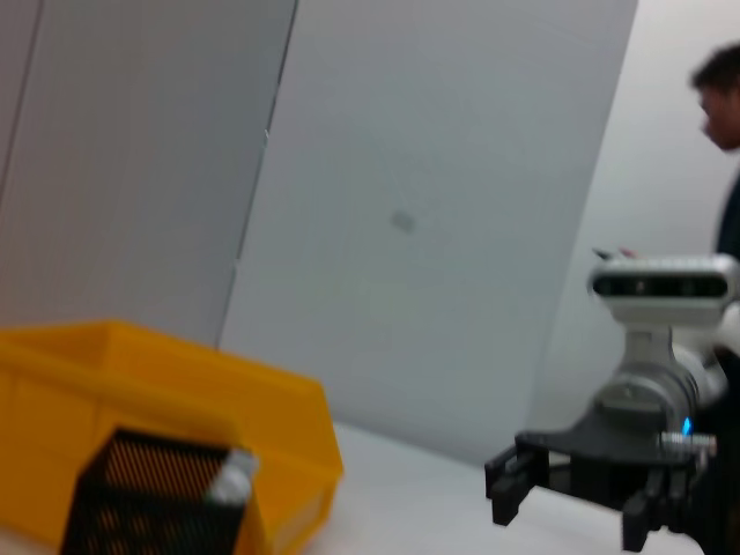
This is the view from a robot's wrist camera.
Weighing the spot at pixel (221, 32) against the spot at pixel (646, 207) for camera distance, the nearer is the spot at pixel (221, 32).
Weighing the spot at pixel (643, 194) against the spot at pixel (319, 194) for camera distance, the nearer is the spot at pixel (319, 194).
Weighing the spot at pixel (598, 105) against the spot at pixel (138, 413) for camera distance, the nearer is the spot at pixel (138, 413).
From the look of it, the spot at pixel (672, 208) is 94.1 inches from the camera.
Straight-line distance, the spot at pixel (646, 207) to the spot at pixel (672, 208): 3.2 inches.
